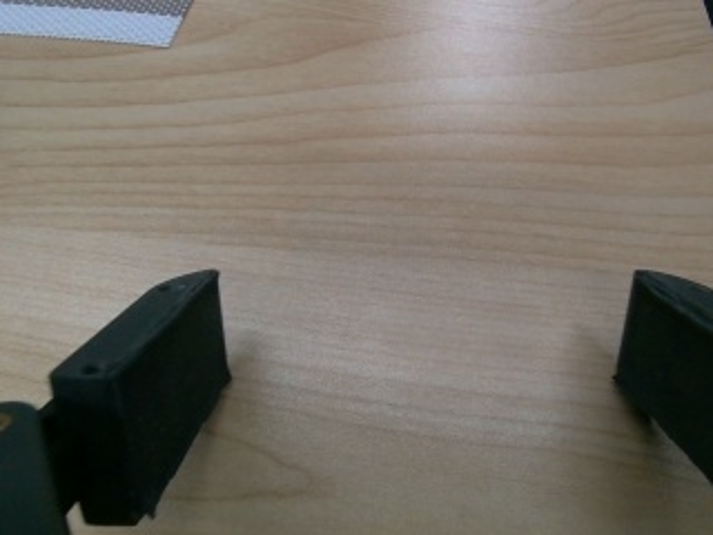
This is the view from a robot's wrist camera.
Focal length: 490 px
The spot at 513,130 is at a depth of 13.1 centimeters.
In camera coordinates, the spot at 23,99 has a depth of 14.5 centimeters.
By my estimate, the spot at 660,420 is 7.5 centimeters from the camera.
